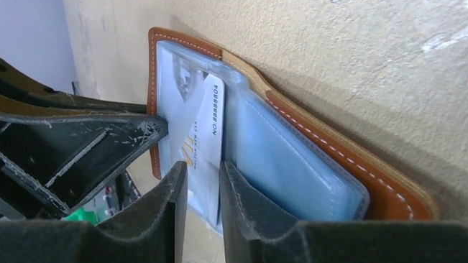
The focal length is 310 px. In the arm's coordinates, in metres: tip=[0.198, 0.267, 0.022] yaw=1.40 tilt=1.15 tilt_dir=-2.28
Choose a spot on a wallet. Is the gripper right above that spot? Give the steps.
Wallet: at (237, 123)
Where the gripper would land: (208, 165)
Gap right in the picture: about 0.019 m
Gap up in the picture: about 0.028 m
Picture right, in the arm's axes = (cos(yaw), sin(yaw)) = (cos(1.40), sin(1.40)) = (0.170, 0.985)
Picture up, in the arm's axes = (-sin(yaw), cos(yaw)) = (-0.985, 0.170)
Move = gap right * picture right + gap up * picture up = 0.019 * (0.170, 0.985) + 0.028 * (-0.985, 0.170) = (-0.024, 0.023) m
New position = tip + move = (0.198, 0.267) + (-0.024, 0.023) = (0.174, 0.290) m
Length of the move = sqrt((-0.024)^2 + 0.023^2) = 0.033 m
Lined up (within 0.02 m)? 0.033 >= 0.02, so no
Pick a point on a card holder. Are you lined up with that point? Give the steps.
Card holder: at (290, 129)
Where the gripper would land: (208, 165)
Gap right in the picture: about 0.046 m
Gap up in the picture: about 0.034 m
Picture right, in the arm's axes = (cos(yaw), sin(yaw)) = (cos(1.40), sin(1.40)) = (0.170, 0.985)
Picture up, in the arm's axes = (-sin(yaw), cos(yaw)) = (-0.985, 0.170)
Move = gap right * picture right + gap up * picture up = 0.046 * (0.170, 0.985) + 0.034 * (-0.985, 0.170) = (-0.026, 0.051) m
New position = tip + move = (0.198, 0.267) + (-0.026, 0.051) = (0.172, 0.318) m
Length of the move = sqrt((-0.026)^2 + 0.051^2) = 0.057 m
Lined up (within 0.02 m)? 0.057 >= 0.02, so no
